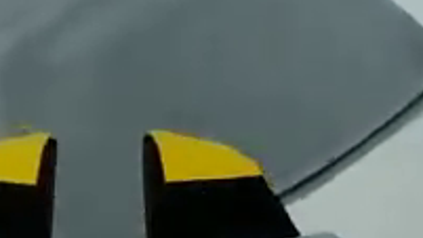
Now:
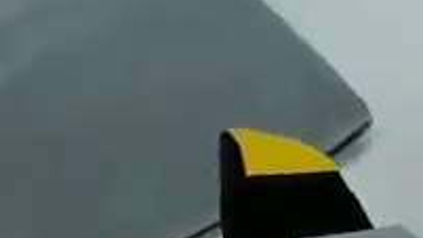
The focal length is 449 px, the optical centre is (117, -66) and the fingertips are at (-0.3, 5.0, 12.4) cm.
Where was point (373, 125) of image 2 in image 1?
out of view
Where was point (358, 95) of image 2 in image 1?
out of view
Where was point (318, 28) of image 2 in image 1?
out of view
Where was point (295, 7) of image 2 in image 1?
out of view
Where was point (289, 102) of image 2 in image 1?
[378, 53]
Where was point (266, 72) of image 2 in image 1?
[359, 24]
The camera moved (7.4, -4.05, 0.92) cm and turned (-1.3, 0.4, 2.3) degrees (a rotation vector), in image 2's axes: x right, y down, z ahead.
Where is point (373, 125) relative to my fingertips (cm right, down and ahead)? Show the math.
In image 1: out of view, so can't triangulate
Estimated depth ≈ 22.3 cm
Right of the camera ≈ 15.6 cm
Down from the camera ≈ 11.7 cm
Offset = (right, down, depth) − fingertips = (15.6, 11.7, 22.3) − (-0.3, 5.0, 12.4) = (15.9, 6.7, 9.9) cm
Would closing now pinch that exact spot? no
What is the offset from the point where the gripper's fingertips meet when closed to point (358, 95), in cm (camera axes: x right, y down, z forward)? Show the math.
In image 1: out of view, so can't triangulate
Estimated depth ≈ 24.4 cm
Right of the camera ≈ 15.5 cm
Down from the camera ≈ 10.4 cm
Offset = (right, down, depth) − fingertips = (15.5, 10.4, 24.4) − (-0.3, 5.0, 12.4) = (15.8, 5.4, 12.0) cm
Would closing now pinch that exact spot? no
